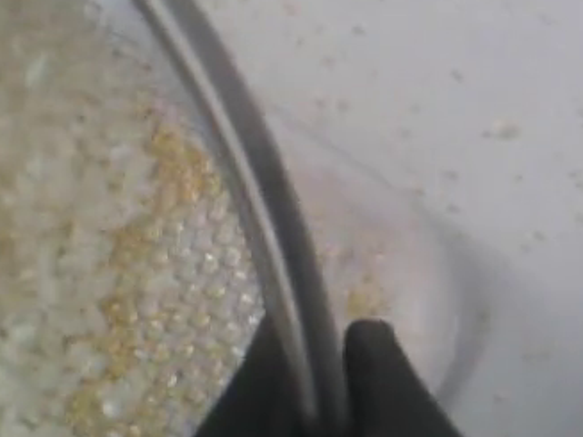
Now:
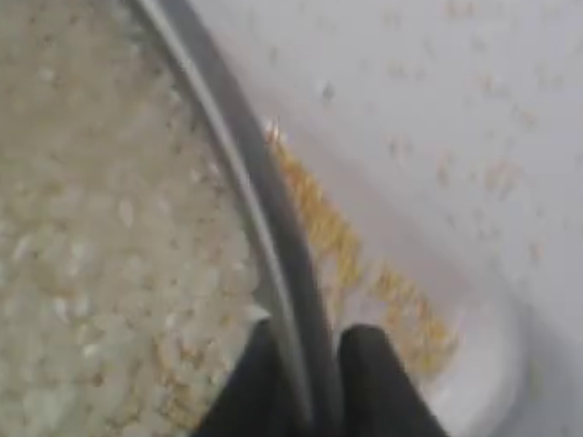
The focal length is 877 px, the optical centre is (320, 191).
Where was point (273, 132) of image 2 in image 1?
[161, 114]
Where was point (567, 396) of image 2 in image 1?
[520, 320]
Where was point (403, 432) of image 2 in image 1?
on the gripper
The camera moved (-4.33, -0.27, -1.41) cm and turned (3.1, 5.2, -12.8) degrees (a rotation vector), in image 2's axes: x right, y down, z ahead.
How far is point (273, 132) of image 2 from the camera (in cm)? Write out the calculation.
Match in image 1: (161, 114)
Lens distortion: small
With the camera's turn undone = (161, 114) rotated by (-3.1, -5.2, 12.8) degrees = (95, 117)
Disparity in x = 95 - 273 = -178 px
Pixels from centre = 95 - 320 = -225 px
Depth = (focal length * move right - pixels from centre * move ahead) / disparity = (877 * (-4.33) - (-225) * (-1.41)) / (-178) = (-3797.41 - 317.25) / (-178) = -4114.66 / (-178) = 23.1 cm
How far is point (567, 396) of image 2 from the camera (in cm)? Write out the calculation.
Match in image 1: (520, 320)
Lens distortion: small
With the camera's turn undone = (520, 320) rotated by (-3.1, -5.2, 12.8) degrees = (402, 399)
Disparity in x = 402 - 567 = -165 px
Pixels from centre = 402 - 320 = 82 px
Depth = (focal length * move right - pixels from centre * move ahead) / disparity = (877 * (-4.33) - 82 * (-1.41)) / (-165) = (-3797.41 - (-115.62)) / (-165) = -3681.79 / (-165) = 22.3 cm
